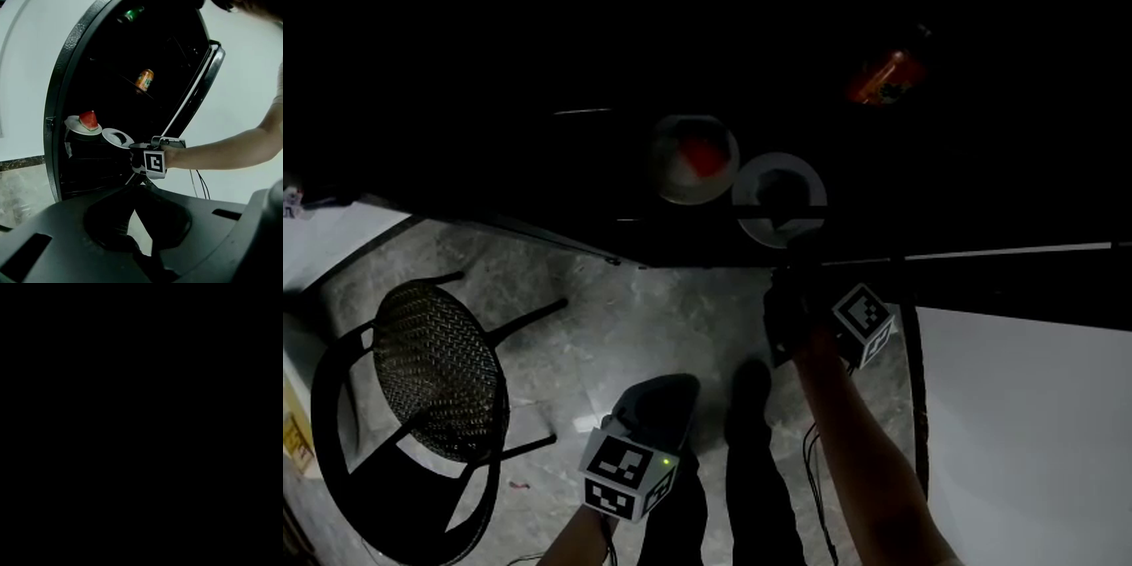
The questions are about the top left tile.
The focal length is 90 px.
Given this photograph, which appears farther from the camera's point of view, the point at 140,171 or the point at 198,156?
the point at 140,171

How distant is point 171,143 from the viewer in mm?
256

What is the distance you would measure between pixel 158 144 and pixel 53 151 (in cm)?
25.5

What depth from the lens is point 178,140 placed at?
0.839 feet

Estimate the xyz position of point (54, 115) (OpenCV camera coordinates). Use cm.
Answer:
(-14.7, -4.6, 10.7)

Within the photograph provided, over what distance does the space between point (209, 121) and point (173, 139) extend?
50.0cm

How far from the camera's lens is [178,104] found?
30.6 cm

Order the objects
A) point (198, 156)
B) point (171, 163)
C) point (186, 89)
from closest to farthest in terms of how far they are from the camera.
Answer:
point (198, 156) → point (171, 163) → point (186, 89)

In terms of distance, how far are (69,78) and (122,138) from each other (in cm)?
27.5

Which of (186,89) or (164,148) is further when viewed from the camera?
(186,89)

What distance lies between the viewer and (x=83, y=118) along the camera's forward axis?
11.15 inches

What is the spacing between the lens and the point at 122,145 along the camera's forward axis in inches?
12.68

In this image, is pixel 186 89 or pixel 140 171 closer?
pixel 140 171

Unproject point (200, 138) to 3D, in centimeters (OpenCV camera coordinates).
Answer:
(42.6, -2.4, 58.1)

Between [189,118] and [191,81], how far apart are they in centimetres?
14.0

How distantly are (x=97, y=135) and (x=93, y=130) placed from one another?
0.028m

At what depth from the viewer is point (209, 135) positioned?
548 millimetres

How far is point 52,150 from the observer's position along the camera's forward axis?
0.134 meters

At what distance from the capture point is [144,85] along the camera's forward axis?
13.13 inches

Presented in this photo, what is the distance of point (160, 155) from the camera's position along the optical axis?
181 millimetres

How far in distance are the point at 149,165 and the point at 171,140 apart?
0.108 metres

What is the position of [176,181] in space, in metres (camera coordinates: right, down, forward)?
(0.295, 0.326, 0.672)

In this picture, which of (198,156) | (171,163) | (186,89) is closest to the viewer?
(198,156)
